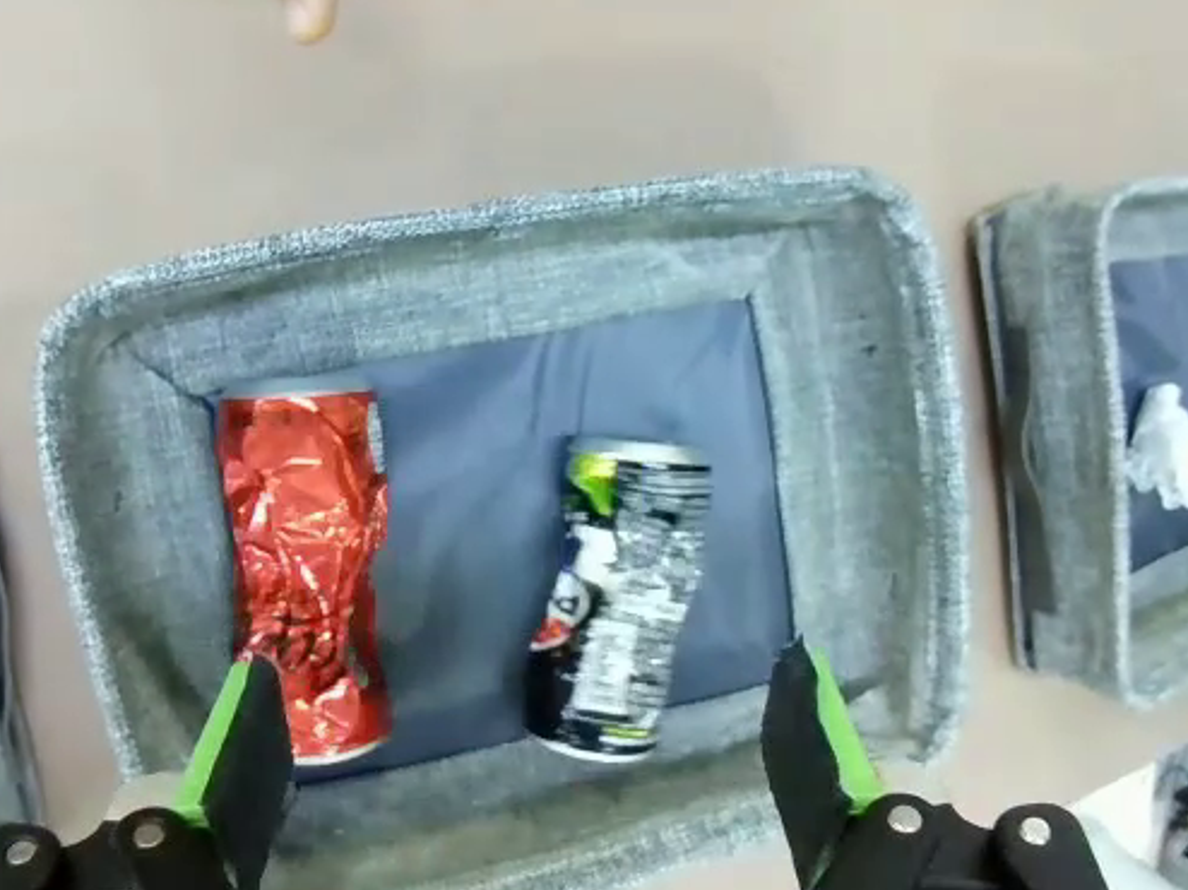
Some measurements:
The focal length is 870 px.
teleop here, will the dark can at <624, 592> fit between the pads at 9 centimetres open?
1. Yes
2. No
1
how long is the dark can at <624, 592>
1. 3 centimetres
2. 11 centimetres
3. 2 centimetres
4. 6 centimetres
2
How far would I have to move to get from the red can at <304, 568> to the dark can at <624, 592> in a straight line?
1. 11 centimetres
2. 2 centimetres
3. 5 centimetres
1
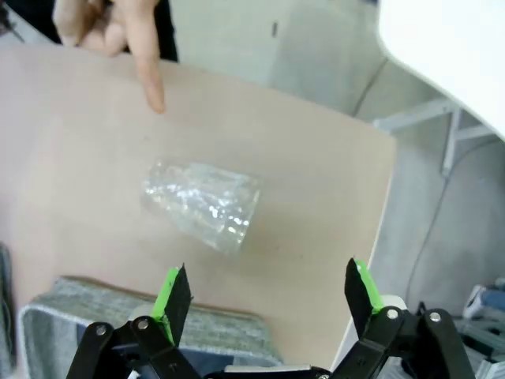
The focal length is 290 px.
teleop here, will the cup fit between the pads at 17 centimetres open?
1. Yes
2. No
1
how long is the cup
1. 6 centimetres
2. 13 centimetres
2
